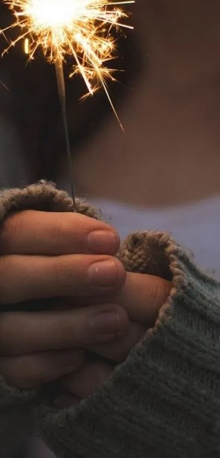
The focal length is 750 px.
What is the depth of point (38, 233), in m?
0.30
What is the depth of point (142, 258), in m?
0.32
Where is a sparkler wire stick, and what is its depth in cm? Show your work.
Pixel: (65, 122)
Edge pixels: (58, 58), (75, 211)
Apparent size = sqrt((75 - 58)^2 + (211 - 58)^2) = 154 px
True size ≈ 5.9 cm
Depth = focal length * true size / apparent size = 750 * 5.9 / 154 = 28.7 cm
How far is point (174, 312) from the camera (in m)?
0.29
